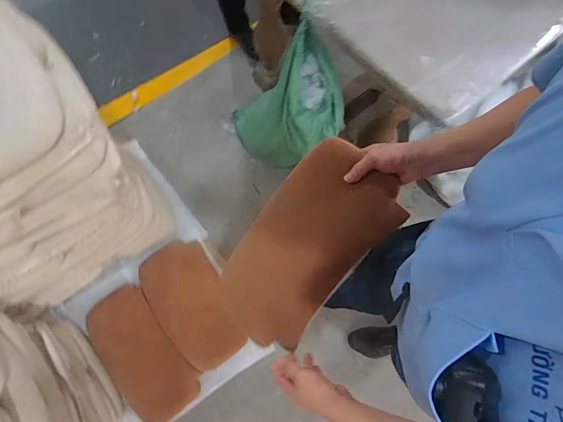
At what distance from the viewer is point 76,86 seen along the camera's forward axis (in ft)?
2.227

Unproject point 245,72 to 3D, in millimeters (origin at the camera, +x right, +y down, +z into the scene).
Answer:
(-182, -708, 1723)

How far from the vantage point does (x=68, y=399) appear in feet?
2.891

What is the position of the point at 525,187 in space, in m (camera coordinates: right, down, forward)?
(0.188, -0.018, 0.260)

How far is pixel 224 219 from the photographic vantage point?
1474 mm

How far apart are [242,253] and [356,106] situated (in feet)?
3.726

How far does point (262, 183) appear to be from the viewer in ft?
4.817

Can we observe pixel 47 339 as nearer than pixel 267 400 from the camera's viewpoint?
Yes

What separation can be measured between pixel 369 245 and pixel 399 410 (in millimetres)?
857

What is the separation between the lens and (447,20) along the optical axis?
875 mm

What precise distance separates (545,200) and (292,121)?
31.68 inches

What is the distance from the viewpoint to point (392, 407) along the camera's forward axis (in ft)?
3.863

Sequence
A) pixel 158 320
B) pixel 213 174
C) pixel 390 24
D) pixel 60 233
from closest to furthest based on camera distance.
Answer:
pixel 60 233 → pixel 390 24 → pixel 158 320 → pixel 213 174

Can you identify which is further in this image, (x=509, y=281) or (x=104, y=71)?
(x=104, y=71)

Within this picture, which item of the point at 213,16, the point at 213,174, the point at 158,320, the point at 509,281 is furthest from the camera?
the point at 213,16

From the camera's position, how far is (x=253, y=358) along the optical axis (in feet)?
3.734

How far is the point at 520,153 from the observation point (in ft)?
0.919

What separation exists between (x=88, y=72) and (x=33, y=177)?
4.604 feet

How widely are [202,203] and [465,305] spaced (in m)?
1.316

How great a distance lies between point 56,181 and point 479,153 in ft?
2.473

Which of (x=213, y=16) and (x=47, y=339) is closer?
(x=47, y=339)

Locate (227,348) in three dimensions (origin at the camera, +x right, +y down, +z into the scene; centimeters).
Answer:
(-18.0, 46.3, 113.1)

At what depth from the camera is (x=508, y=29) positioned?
0.855 meters
